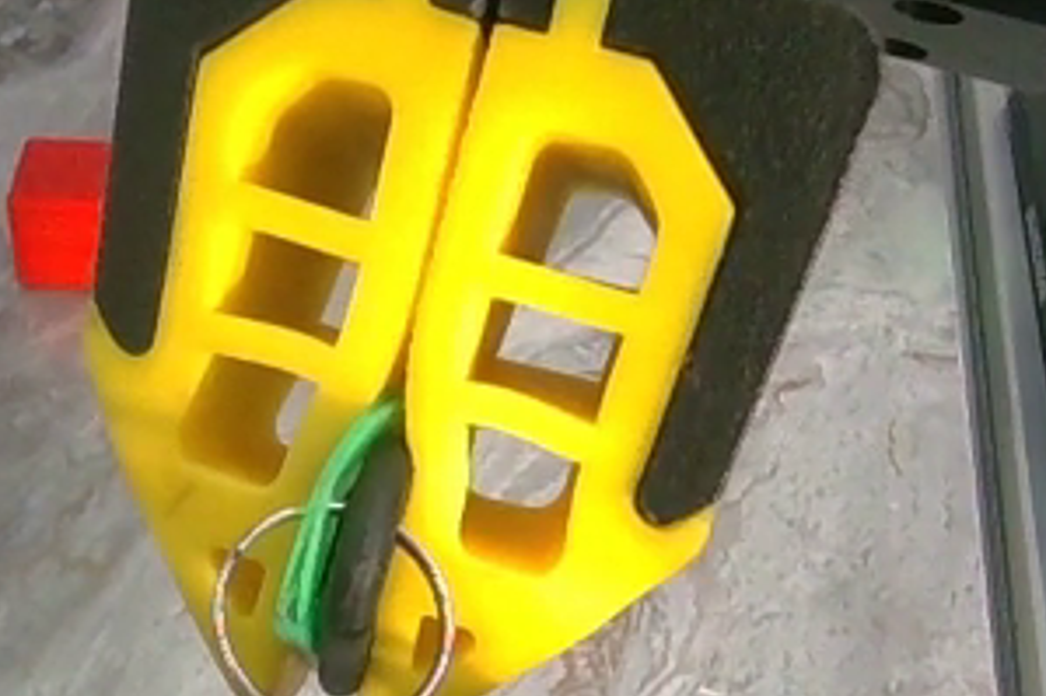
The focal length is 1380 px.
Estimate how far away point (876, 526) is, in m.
0.319
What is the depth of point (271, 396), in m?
0.117
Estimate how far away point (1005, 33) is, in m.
0.127
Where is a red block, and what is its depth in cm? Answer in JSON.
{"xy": [61, 169], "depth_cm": 35.7}
